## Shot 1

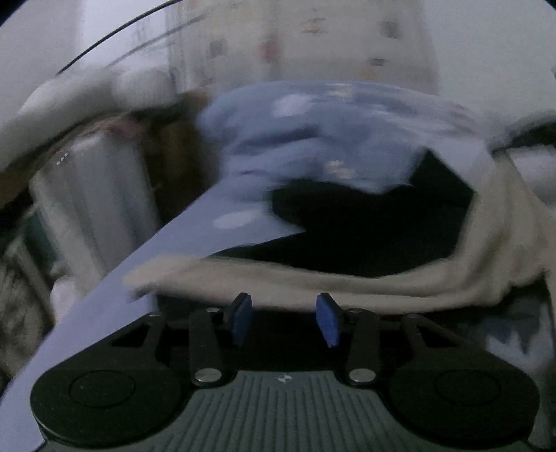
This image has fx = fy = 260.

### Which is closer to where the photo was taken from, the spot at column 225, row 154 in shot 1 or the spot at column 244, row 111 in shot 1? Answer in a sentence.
Between the spot at column 225, row 154 in shot 1 and the spot at column 244, row 111 in shot 1, the lens is nearest to the spot at column 244, row 111 in shot 1.

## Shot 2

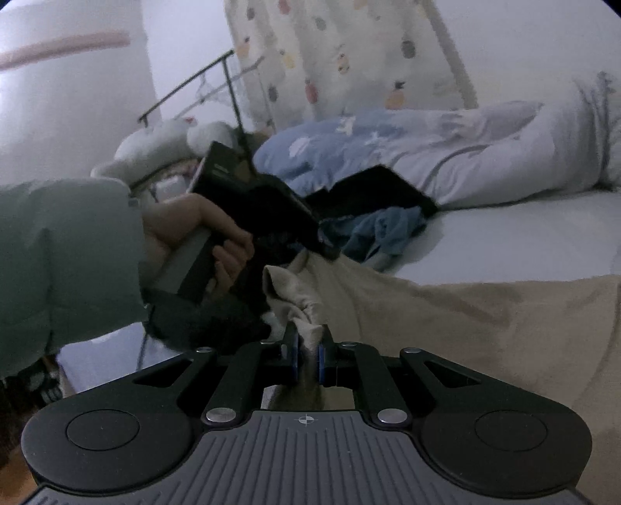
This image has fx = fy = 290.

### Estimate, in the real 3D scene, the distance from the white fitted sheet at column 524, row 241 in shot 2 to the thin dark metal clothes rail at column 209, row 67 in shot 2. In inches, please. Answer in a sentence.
Measured in 3D, the distance from the white fitted sheet at column 524, row 241 in shot 2 to the thin dark metal clothes rail at column 209, row 67 in shot 2 is 69.4 in.

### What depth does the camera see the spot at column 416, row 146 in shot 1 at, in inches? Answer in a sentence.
The z-distance from the camera to the spot at column 416, row 146 in shot 1 is 19.2 in.

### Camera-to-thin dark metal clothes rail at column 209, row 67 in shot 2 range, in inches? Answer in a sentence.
Seen from the camera, the thin dark metal clothes rail at column 209, row 67 in shot 2 lies at a depth of 54.4 in.

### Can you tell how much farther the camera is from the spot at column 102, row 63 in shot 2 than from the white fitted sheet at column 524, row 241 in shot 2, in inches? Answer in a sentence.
Seen from the camera, the spot at column 102, row 63 in shot 2 lies further off than the white fitted sheet at column 524, row 241 in shot 2 by about 36.9 in.

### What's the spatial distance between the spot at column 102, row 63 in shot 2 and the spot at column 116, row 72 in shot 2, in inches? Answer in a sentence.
distance from the spot at column 102, row 63 in shot 2 to the spot at column 116, row 72 in shot 2 is roughly 5.9 in

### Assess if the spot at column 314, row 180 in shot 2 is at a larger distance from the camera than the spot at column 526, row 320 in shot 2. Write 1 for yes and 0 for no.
1

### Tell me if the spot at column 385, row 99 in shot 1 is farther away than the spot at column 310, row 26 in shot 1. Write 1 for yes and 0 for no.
0

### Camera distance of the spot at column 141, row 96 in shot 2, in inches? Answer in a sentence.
In camera coordinates, the spot at column 141, row 96 in shot 2 has a depth of 67.2 in.

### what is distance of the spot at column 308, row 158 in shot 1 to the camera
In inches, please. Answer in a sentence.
The estimated depth of the spot at column 308, row 158 in shot 1 from the camera is 22.2 in.

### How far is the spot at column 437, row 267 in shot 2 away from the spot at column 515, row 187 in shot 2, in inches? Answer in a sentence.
The estimated distance from the spot at column 515, row 187 in shot 2 to the spot at column 437, row 267 in shot 2 is 14.7 in.

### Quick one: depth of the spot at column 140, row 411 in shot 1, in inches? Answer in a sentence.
From where the picture was taken, the spot at column 140, row 411 in shot 1 is about 1.6 in away.

